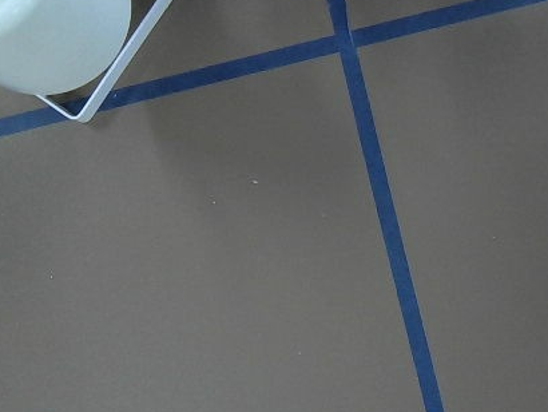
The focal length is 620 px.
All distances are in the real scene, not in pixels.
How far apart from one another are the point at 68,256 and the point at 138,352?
6.7 cm

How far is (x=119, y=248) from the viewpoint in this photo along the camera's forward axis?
35.8 cm

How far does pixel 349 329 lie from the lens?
349mm

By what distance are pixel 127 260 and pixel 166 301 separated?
32 mm

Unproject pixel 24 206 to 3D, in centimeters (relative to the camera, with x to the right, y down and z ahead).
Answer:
(-14.1, 0.1, 36.1)

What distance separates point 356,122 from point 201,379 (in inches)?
6.69

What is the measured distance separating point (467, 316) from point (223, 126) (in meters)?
0.17

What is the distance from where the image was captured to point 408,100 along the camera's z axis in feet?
1.13

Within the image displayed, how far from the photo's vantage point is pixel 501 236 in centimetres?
34.2

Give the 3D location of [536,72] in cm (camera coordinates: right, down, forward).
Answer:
(14.6, -7.4, 33.9)

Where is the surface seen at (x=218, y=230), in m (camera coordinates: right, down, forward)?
(-0.031, 0.014, 0.354)

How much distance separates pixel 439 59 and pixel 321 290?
0.14 meters

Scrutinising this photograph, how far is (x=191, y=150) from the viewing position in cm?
35.4

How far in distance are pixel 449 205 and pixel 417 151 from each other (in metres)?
0.04

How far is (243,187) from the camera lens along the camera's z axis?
0.35 m

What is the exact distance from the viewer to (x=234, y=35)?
1.153 ft

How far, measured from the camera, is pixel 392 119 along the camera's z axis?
34.6 centimetres

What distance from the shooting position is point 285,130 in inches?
13.78
